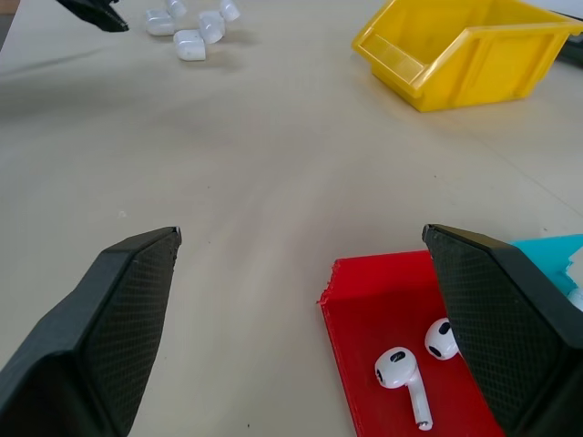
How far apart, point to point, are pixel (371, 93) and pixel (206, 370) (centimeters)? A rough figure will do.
33
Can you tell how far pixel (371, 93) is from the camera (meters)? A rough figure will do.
0.39
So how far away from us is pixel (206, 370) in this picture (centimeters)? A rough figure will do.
16
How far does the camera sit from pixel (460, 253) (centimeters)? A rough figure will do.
8
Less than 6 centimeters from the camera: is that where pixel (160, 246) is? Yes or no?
No.
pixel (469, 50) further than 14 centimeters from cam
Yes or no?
Yes.
